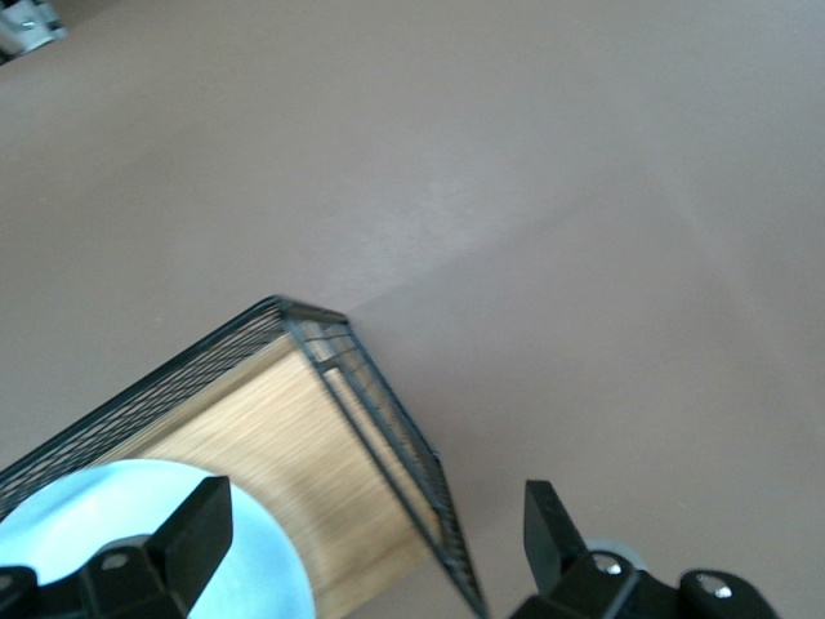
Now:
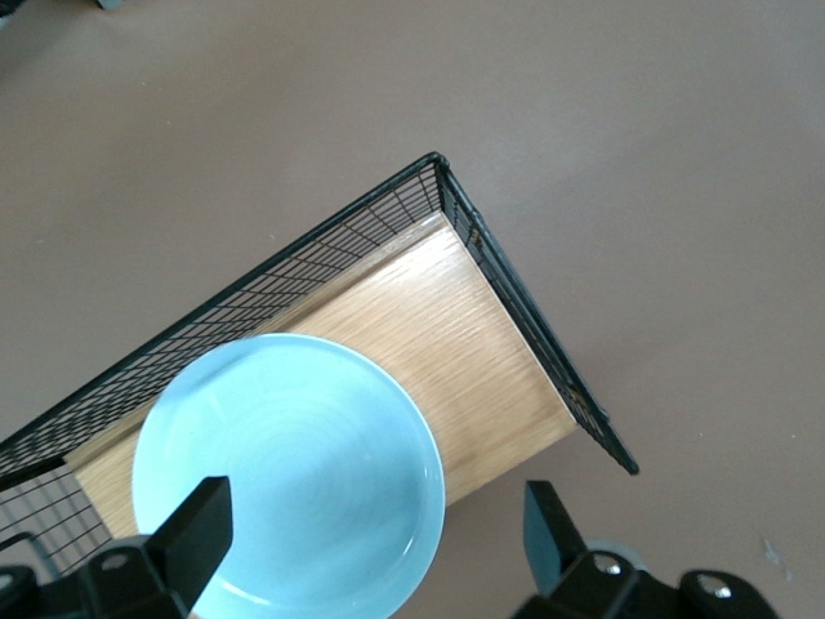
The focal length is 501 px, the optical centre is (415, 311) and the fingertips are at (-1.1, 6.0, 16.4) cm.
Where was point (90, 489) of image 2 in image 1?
out of view
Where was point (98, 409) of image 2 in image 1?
out of view
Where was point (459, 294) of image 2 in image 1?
[328, 408]
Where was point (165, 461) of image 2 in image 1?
out of view
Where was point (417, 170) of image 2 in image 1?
[259, 313]
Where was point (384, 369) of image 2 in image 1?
[249, 490]
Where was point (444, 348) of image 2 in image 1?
[316, 463]
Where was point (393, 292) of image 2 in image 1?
[261, 406]
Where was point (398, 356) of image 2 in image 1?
[270, 472]
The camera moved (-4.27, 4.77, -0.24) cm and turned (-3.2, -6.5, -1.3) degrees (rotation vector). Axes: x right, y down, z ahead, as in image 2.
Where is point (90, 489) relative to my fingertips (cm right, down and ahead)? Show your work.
In image 1: out of view, so can't triangulate
Depth by eye ≈ 31.1 cm
Right of the camera ≈ -20.5 cm
Down from the camera ≈ 11.2 cm
Offset = (right, down, depth) − fingertips = (-20.5, 11.2, 31.1) − (-1.1, 6.0, 16.4) = (-19.4, 5.2, 14.7) cm
Would the fingertips close on that exact spot? no
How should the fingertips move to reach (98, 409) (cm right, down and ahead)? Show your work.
In image 1: out of view, so can't triangulate
Depth by eye ≈ 26.4 cm
Right of the camera ≈ -16.9 cm
Down from the camera ≈ 5.2 cm
Offset = (right, down, depth) − fingertips = (-16.9, 5.2, 26.4) − (-1.1, 6.0, 16.4) = (-15.8, -0.8, 10.0) cm
Would the fingertips close on that exact spot? no
